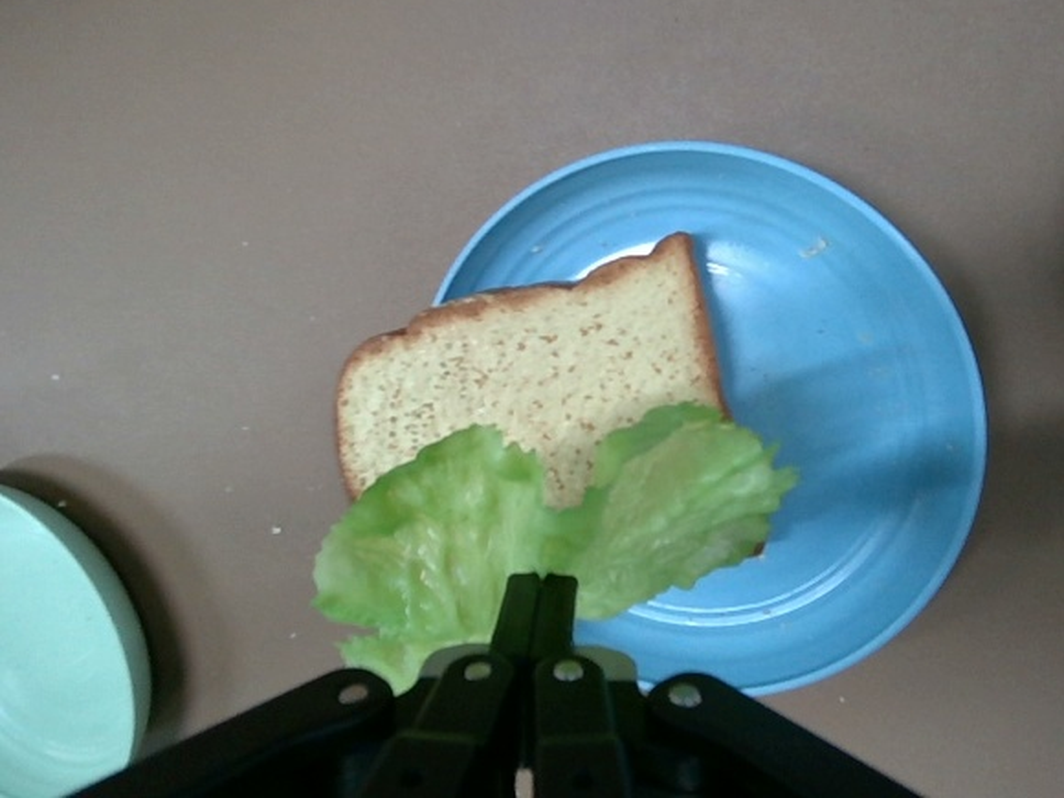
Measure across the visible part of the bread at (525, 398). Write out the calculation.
Physical span ≈ 14.1 cm
Endpoints: (338, 455), (712, 343)
Span in the image = sqrt((712 - 338)^2 + (455 - 343)^2) = 390 px
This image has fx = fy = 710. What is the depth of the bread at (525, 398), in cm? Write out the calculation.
Distance = focal length * physical span / span in the image = 710 * 14.1 / 390 = 25.7 cm
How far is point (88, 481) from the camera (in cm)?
38.6
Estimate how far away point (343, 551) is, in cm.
16.7
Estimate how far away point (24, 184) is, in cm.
35.9
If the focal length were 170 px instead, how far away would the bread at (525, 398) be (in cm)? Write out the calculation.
Distance = focal length * physical span / span in the image = 170 * 14.1 / 390 = 6.1 cm
